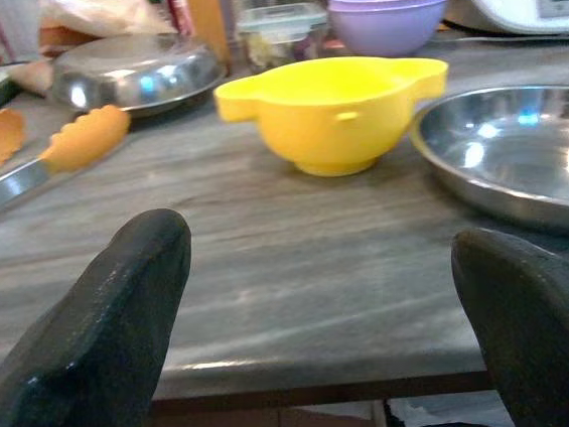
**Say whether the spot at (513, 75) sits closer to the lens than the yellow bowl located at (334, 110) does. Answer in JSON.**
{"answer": false}

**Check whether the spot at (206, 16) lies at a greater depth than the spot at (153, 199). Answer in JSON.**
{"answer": true}

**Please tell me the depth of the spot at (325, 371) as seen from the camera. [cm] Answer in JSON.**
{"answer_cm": 15.9}

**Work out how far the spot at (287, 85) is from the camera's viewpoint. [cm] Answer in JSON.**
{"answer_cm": 29.5}

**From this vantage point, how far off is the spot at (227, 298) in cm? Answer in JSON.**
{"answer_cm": 19.1}

